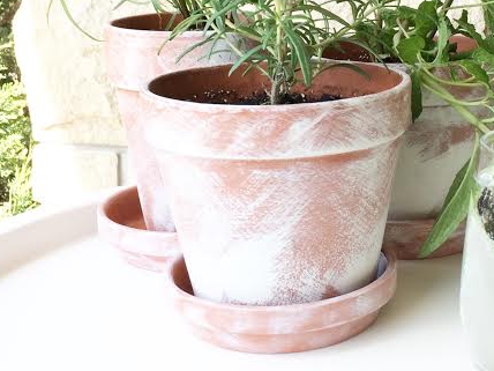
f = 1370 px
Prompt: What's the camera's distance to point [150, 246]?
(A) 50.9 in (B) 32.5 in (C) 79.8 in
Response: (B)

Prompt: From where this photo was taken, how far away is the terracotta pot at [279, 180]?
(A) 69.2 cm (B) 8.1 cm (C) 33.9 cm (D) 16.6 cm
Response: (A)

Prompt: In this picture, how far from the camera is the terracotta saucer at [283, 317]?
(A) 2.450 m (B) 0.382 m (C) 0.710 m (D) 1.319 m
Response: (C)

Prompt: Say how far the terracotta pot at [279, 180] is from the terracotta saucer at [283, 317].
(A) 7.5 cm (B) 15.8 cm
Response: (A)

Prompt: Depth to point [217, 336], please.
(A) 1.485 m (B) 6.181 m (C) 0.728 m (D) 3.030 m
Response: (C)

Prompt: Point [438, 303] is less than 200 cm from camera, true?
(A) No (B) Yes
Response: (B)

